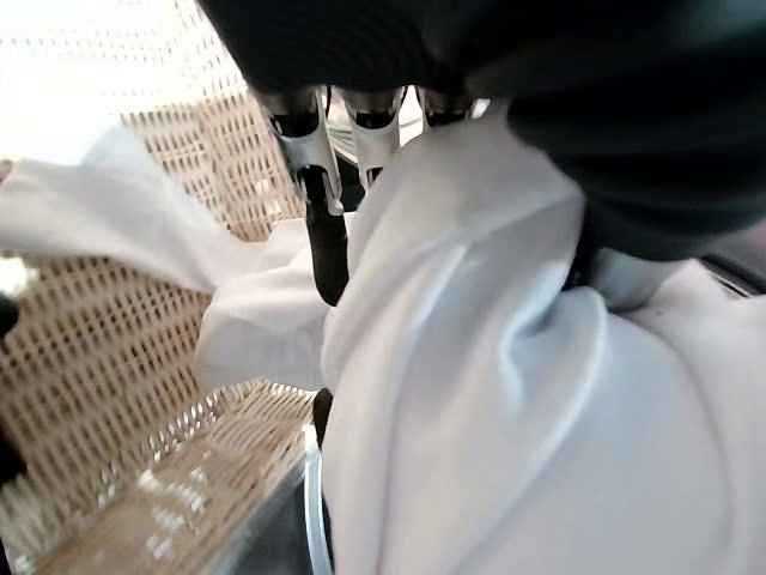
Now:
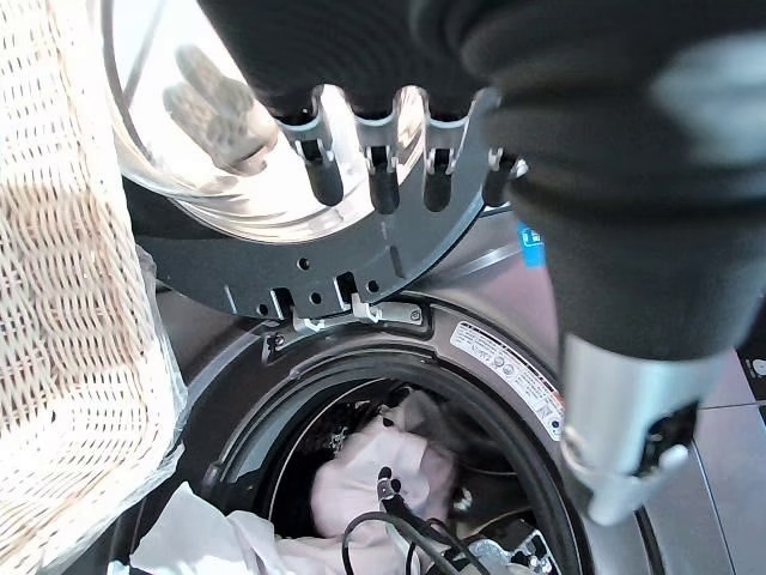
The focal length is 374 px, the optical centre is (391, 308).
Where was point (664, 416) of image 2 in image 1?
moved
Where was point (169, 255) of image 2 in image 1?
hidden
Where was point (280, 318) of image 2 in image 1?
hidden
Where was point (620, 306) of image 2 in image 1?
on the gripper
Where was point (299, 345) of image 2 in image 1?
hidden
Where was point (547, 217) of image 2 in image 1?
on the gripper
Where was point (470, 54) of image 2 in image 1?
on the gripper
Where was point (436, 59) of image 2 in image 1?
on the gripper
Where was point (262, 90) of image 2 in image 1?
on the gripper
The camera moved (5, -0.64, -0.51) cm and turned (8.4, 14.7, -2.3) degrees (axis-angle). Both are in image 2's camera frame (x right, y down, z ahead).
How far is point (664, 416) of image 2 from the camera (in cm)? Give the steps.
Match in image 1: it moved, so can't triangulate
Estimated depth ≈ 7.0 cm
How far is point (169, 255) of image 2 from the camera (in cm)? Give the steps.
Match in image 1: hidden, so can't triangulate
Estimated depth ≈ 36.7 cm
